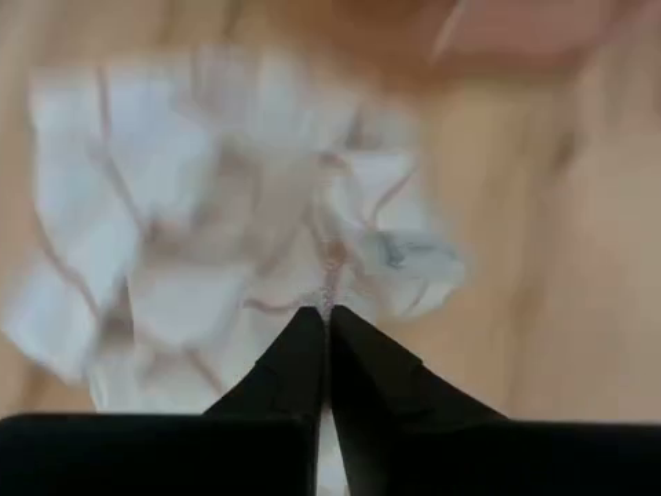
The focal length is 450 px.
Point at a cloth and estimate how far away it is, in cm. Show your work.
Position in the image: (230, 205)
Opposite edges: (34, 253), (422, 199)
Span in pixels = sqrt((422 - 34)**2 + (253 - 199)**2) = 392 px
Actual span ~ 27.9 cm
Depth = focal length * actual span / span in pixels = 450 * 27.9 / 392 = 32.0 cm
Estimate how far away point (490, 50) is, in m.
0.367
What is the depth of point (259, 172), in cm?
32.9
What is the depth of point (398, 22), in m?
0.376
